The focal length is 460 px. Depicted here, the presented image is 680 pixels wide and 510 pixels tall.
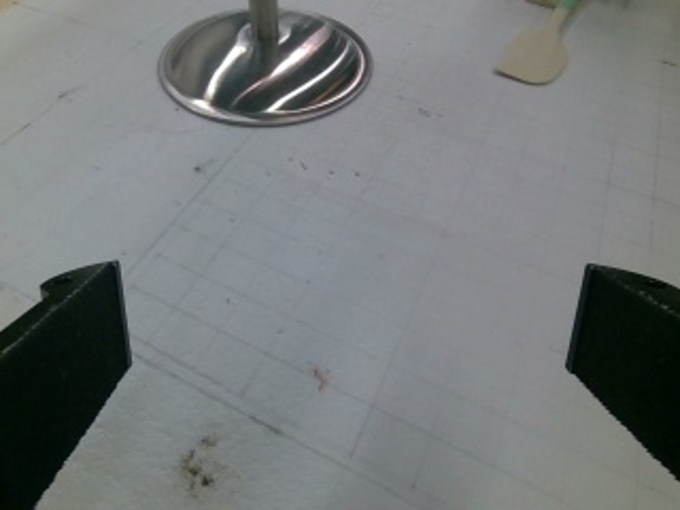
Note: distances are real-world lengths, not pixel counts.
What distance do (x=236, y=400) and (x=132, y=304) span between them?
66mm

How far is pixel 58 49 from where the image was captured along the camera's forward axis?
0.316 metres

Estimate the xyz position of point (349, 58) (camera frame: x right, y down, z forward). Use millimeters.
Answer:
(6, -137, 322)

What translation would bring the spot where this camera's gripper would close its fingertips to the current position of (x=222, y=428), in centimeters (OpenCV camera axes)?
(-4.5, 5.8, 5.7)

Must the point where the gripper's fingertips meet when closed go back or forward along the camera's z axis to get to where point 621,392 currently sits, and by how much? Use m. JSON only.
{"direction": "back", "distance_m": 0.025}

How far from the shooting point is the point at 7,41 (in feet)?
1.042

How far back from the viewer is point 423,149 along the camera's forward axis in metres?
0.276

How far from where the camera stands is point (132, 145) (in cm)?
26.1

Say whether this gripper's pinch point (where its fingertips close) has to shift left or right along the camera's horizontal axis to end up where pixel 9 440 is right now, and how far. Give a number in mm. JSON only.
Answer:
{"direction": "left", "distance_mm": 43}

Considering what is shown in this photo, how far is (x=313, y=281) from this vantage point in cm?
21.4

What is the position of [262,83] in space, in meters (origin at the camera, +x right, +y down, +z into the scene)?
(-0.051, -0.111, 0.294)

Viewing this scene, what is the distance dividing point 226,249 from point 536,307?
5.76 inches

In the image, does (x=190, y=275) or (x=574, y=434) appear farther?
(x=190, y=275)

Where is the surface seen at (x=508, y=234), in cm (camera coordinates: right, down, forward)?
(8.5, -1.0, 24.1)

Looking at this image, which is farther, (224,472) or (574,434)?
(574,434)

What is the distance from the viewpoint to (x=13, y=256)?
208 millimetres

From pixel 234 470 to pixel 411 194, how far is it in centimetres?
16.1

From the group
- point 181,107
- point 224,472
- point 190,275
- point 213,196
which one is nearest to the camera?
point 224,472

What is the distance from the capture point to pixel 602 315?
93 millimetres

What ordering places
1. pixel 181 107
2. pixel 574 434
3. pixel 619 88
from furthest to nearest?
1. pixel 619 88
2. pixel 181 107
3. pixel 574 434

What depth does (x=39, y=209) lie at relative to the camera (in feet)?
0.742

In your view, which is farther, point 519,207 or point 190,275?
point 519,207

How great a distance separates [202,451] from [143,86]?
0.240 meters

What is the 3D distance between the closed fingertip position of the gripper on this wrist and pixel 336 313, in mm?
93

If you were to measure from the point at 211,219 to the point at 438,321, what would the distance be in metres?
0.121

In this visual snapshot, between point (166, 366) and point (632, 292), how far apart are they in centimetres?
16.1

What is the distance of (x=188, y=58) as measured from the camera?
0.310 m
